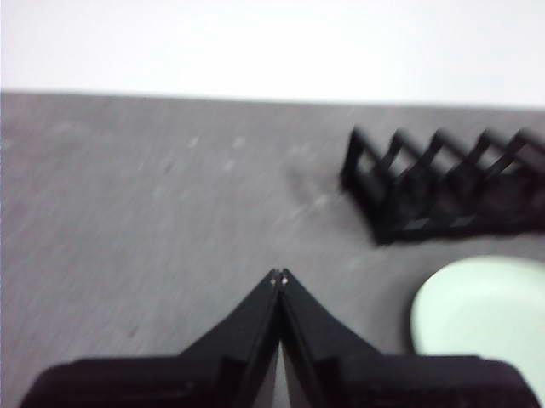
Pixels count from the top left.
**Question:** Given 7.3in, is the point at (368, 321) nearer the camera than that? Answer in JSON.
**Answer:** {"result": false}

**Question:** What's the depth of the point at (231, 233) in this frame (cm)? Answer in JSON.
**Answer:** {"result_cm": 37.4}

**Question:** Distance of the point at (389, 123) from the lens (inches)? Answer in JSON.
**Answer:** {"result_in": 27.2}

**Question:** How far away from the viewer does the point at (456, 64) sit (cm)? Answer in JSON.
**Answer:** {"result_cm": 73.2}

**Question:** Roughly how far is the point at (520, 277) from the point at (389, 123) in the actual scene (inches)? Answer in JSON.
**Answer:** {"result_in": 16.0}

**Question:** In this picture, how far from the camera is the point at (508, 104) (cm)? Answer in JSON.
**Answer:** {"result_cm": 79.6}

